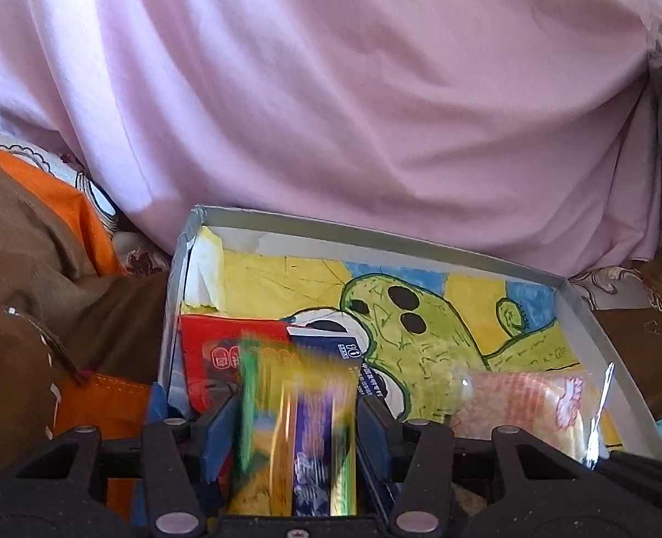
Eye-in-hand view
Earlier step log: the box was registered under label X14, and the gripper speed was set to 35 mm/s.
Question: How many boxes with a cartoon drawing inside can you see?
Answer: There is one.

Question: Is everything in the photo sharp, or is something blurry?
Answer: The packet between the gripper's jaws is blurred, while the drawing behind it is clearer.

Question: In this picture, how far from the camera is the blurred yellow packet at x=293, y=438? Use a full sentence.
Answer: From the viewpoint of this photo, the blurred yellow packet at x=293, y=438 is 126 mm away.

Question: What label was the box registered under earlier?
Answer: Label X14.

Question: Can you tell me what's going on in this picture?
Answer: Dark gripper jaws are around a shiny yellow and green packet over a shallow box with a cartoon drawing inside and other packages in it, with pink fabric behind.

